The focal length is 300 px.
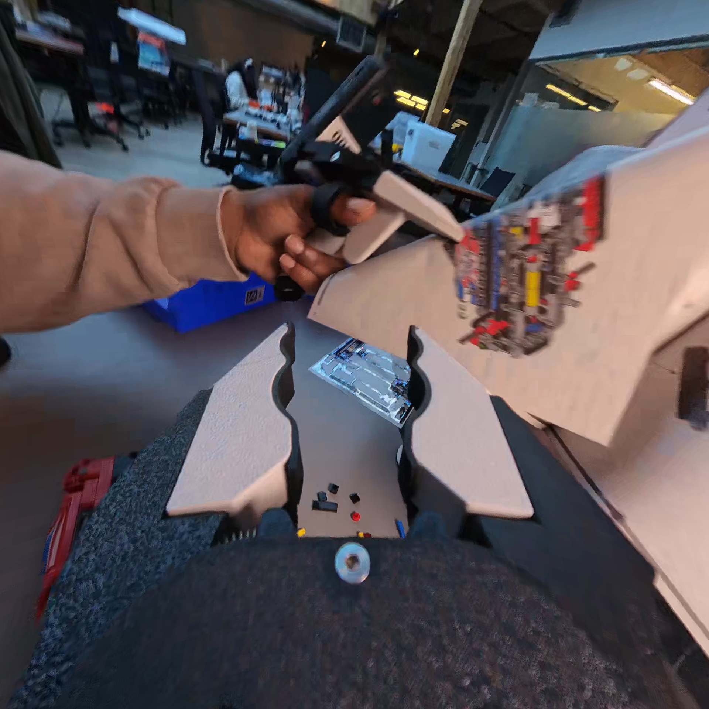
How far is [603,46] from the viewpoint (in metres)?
3.555

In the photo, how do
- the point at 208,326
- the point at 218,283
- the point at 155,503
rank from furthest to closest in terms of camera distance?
the point at 208,326 → the point at 218,283 → the point at 155,503

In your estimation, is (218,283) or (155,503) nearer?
(155,503)

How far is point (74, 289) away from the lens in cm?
26.6

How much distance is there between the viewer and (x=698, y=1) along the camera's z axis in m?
2.778

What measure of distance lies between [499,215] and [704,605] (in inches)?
8.58

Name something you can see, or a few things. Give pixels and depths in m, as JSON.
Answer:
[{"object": "peach fabric sleeve", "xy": [107, 245], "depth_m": 0.253}, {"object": "open white booklet", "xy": [537, 291], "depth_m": 0.172}, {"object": "grey tabletop", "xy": [115, 383], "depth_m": 0.346}]

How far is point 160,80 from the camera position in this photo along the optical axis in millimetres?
4437

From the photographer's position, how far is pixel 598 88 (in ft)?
13.292

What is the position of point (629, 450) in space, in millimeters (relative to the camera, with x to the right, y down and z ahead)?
(162, 56, 175)

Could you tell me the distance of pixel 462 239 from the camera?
0.184 metres

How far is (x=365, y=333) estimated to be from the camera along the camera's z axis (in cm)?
21.3

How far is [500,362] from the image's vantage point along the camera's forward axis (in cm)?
18.5

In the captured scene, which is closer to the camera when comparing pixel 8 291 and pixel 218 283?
pixel 8 291

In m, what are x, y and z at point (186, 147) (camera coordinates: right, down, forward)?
(-2.454, -3.020, 4.341)

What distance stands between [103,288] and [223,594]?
0.319 m

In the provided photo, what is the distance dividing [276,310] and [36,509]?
39.1cm

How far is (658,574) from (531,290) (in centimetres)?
15.9
